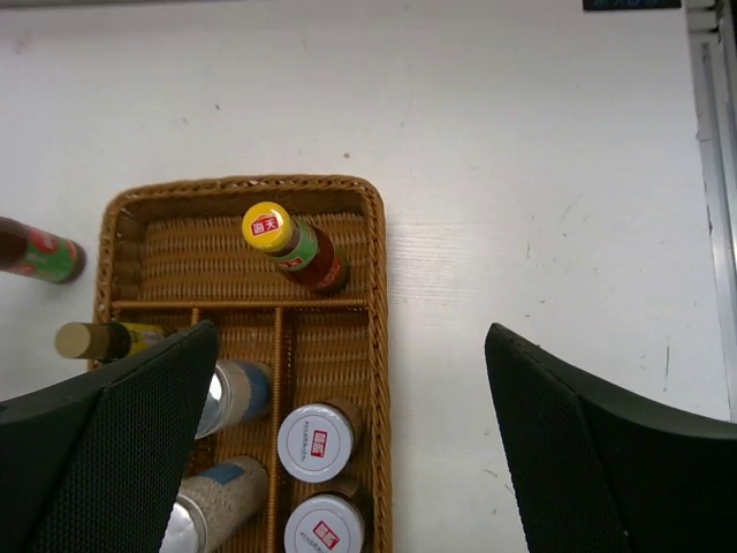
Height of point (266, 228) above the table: 19.8 cm
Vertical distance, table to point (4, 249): 10.3 cm
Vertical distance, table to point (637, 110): 0.0 cm
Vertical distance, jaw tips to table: 33.1 cm
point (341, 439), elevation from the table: 10.2 cm
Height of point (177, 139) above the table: 0.0 cm
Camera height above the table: 48.0 cm
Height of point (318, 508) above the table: 10.3 cm
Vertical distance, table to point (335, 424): 10.3 cm
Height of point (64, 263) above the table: 2.9 cm
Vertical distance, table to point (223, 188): 5.6 cm
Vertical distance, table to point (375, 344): 5.9 cm
